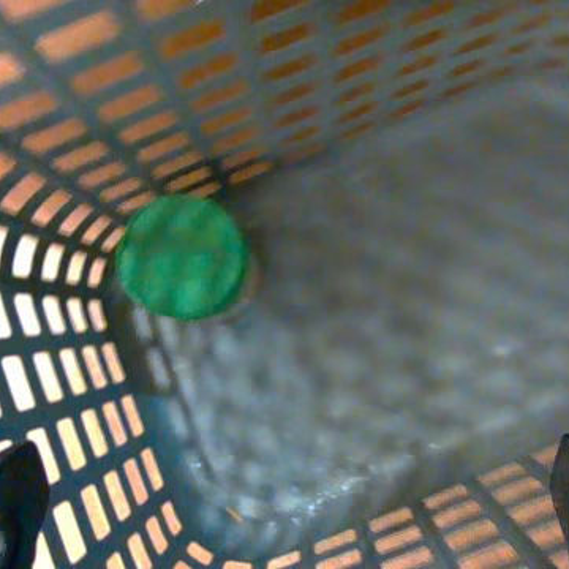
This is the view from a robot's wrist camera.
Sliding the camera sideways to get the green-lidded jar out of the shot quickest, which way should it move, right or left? right
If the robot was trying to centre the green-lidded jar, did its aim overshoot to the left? no
